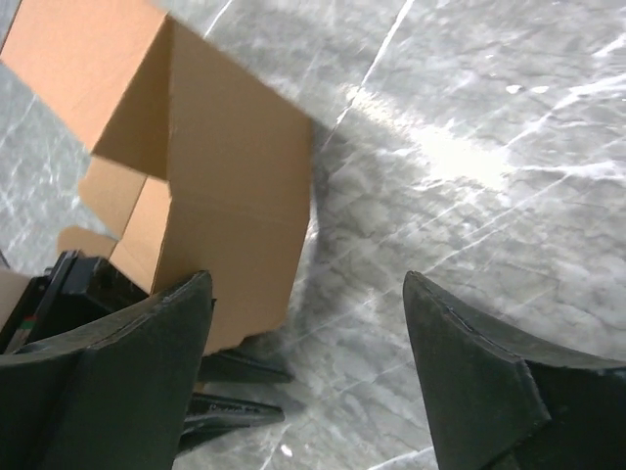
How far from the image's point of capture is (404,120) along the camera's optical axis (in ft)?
0.637

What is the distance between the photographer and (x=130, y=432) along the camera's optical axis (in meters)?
0.086

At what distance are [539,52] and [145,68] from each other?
16.1 cm

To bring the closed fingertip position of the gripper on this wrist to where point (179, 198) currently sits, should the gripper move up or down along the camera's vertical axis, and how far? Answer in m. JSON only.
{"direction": "up", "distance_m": 0.031}

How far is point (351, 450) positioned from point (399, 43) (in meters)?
0.215

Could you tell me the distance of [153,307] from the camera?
4.06 inches

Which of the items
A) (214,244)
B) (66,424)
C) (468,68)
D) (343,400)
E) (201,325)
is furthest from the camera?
(343,400)

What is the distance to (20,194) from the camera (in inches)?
15.54

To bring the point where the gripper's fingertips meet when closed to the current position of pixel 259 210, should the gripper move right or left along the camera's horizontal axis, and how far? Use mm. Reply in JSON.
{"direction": "left", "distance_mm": 22}

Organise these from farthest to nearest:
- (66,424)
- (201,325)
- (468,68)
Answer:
(468,68) → (201,325) → (66,424)

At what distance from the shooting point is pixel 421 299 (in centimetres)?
12.4

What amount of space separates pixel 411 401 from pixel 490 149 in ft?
0.416

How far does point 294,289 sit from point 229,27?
0.583 feet

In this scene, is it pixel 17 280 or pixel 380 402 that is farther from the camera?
pixel 380 402

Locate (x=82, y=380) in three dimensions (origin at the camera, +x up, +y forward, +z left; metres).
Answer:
(-0.027, 0.069, 0.043)

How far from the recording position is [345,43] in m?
0.211

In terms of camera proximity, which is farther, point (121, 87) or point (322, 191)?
point (322, 191)

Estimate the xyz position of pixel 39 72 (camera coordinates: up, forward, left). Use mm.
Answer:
(70, 167, 124)

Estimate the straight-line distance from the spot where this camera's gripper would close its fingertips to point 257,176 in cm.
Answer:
5.3

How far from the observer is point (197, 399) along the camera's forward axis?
0.591 feet

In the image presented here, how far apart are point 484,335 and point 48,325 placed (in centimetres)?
16.3

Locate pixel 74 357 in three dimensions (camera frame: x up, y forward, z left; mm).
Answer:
(-22, 68, 44)

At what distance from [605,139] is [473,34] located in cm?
7.4

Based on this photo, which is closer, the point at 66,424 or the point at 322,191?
the point at 66,424

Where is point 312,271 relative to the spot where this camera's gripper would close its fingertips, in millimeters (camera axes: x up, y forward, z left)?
(-3, 70, -1)

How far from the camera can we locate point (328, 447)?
212 millimetres

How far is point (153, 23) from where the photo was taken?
135 mm
